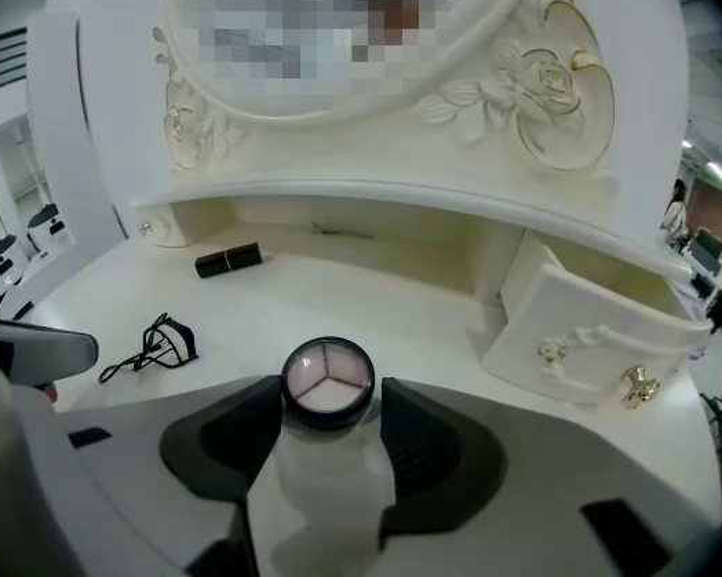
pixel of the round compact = [328, 380]
